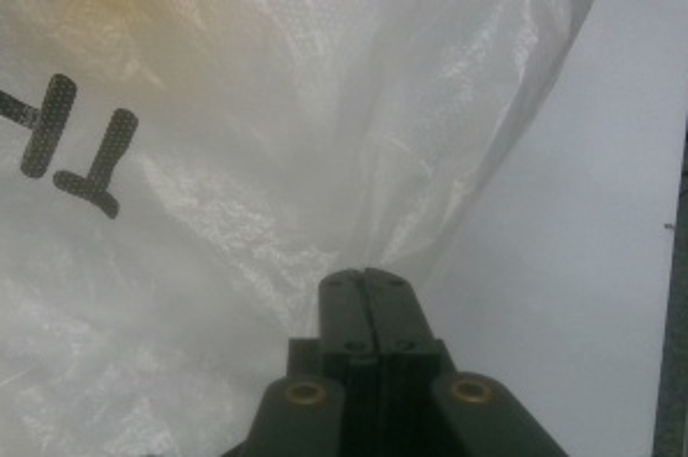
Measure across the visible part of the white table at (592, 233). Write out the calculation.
True size ≈ 7.3 cm
Endpoints: (468, 220), (672, 242)
Size in the image = √((672 - 468)² + (242 - 220)²) = 205 px
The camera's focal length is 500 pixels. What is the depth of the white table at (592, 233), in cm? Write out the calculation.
Depth = focal length × true size / size in the image = 500 × 7.3 / 205 = 17.8 cm
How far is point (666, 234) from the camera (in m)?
0.174
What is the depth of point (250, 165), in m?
0.174
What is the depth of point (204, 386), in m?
0.153
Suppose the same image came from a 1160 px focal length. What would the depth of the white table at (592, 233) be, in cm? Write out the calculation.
Depth = focal length × true size / size in the image = 1160 × 7.3 / 205 = 41.3 cm
